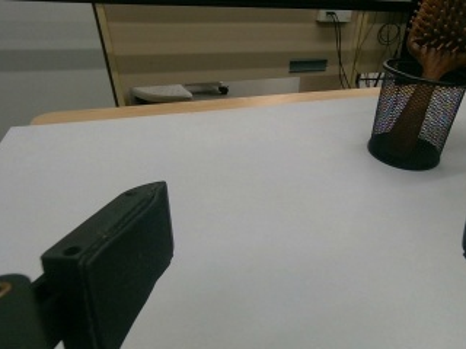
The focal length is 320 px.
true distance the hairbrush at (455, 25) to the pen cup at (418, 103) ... 4 inches
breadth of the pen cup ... 3 inches
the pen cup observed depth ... 12 inches
